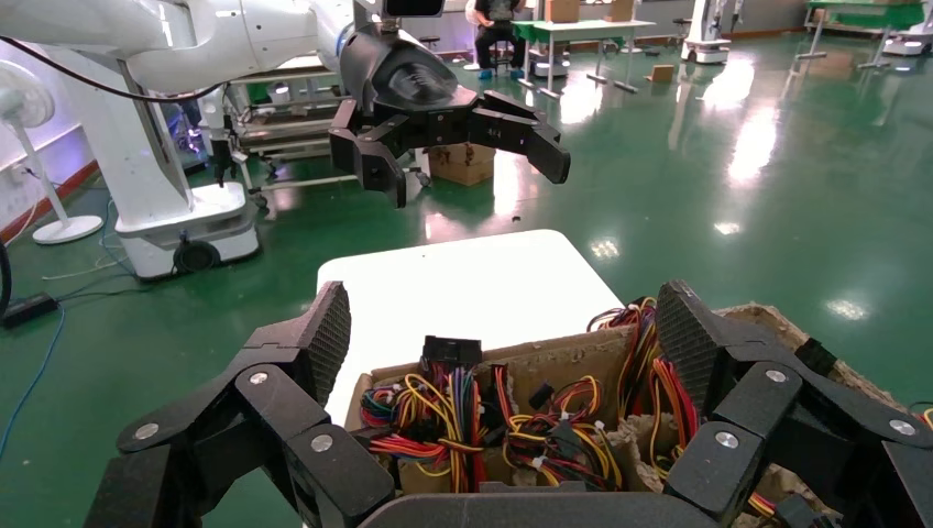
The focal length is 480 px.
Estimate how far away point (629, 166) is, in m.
3.320
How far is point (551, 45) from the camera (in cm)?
502.7
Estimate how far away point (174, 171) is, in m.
2.091
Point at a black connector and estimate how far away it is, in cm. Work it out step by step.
Location: (451, 351)
Edge pixels: (423, 348), (481, 354)
Size in pixels = √((481 − 423)² + (354 − 348)²) = 58 px
True size ≈ 5.2 cm
Depth = focal length × true size / size in pixels = 480 × 5.2 / 58 = 43.0 cm
